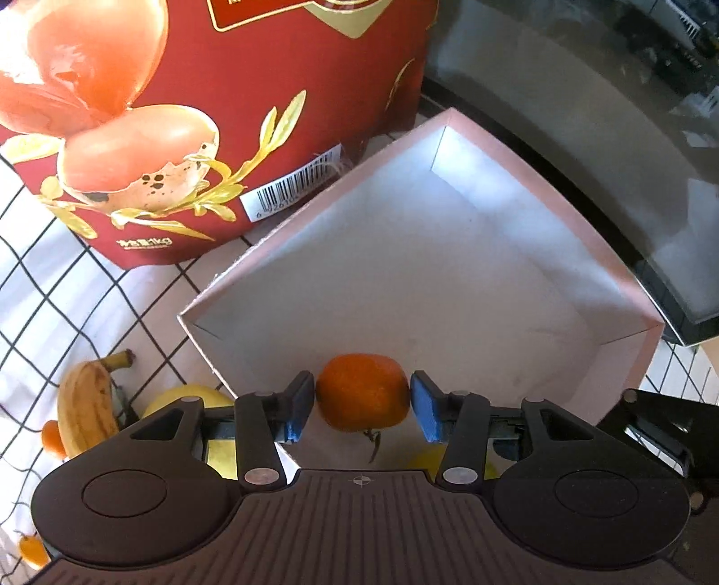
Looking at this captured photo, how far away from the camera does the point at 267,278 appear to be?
17.2 cm

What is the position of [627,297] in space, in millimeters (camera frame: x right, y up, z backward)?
(168, -1, -163)

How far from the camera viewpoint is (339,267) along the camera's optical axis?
21.0 centimetres

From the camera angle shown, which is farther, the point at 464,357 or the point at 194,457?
the point at 464,357

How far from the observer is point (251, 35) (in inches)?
3.69

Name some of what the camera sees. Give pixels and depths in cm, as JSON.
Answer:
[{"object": "orange mandarin", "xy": [363, 390], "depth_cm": 12.8}, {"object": "dark appliance", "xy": [606, 112], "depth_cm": 14.6}, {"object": "white floor", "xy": [159, 306], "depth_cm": 20.4}]

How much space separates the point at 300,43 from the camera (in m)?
0.109

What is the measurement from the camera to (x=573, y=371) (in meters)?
0.202

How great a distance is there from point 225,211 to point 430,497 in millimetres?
172

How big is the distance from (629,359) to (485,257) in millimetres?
126

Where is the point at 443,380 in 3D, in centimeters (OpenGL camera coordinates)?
(5.1, -5.2, -19.8)

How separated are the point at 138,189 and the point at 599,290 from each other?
27.5 cm

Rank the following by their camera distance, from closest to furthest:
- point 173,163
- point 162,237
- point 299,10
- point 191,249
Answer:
point 299,10 < point 173,163 < point 162,237 < point 191,249

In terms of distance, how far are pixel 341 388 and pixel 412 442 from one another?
3.41 inches

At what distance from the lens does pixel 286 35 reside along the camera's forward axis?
102 mm

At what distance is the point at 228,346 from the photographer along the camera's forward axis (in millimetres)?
192

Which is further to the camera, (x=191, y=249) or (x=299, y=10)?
(x=191, y=249)

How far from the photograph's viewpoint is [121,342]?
194 mm
